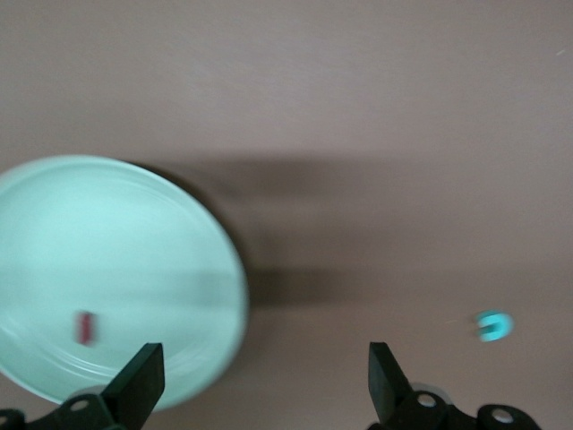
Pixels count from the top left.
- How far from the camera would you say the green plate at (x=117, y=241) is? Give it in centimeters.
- 25.6 centimeters.
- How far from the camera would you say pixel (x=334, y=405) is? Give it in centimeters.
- 30.4 centimeters.
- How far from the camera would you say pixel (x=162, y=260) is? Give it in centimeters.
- 26.0 centimeters.
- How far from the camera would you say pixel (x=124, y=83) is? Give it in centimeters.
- 23.3 centimeters.
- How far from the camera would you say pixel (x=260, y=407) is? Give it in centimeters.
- 30.2 centimeters.
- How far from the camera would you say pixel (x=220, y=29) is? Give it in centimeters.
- 22.8 centimeters.
